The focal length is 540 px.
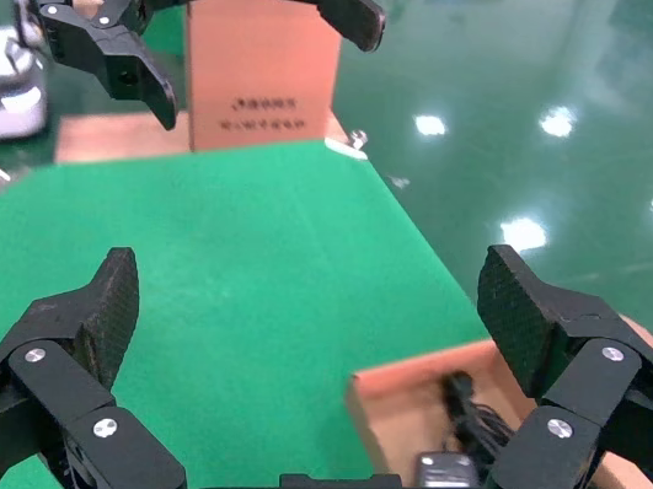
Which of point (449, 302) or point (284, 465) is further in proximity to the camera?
point (449, 302)

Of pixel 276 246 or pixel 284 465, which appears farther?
pixel 276 246

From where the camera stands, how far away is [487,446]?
505 mm

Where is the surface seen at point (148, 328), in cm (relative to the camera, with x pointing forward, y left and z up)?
(56.3, 19.2, -9.1)

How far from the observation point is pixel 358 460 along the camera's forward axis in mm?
495

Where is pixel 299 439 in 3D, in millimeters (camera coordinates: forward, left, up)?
(500, 26, -181)

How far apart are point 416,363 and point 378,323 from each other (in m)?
0.09

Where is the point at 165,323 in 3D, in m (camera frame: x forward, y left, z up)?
(0.570, 0.175, -0.086)

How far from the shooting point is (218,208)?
729 mm

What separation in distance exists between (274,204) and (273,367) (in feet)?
0.90

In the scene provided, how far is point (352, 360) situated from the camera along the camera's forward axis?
576mm

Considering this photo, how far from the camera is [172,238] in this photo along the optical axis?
669 mm

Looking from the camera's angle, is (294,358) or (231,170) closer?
(294,358)

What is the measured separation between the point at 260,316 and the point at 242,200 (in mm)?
212

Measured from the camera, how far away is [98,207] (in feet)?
2.28

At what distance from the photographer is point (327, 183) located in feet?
2.66

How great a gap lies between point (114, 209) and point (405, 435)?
1.508 ft

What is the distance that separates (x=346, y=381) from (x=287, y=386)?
62mm

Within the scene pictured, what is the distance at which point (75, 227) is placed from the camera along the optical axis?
2.160 ft

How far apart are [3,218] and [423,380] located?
0.55m

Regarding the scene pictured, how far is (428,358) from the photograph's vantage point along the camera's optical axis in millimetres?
548
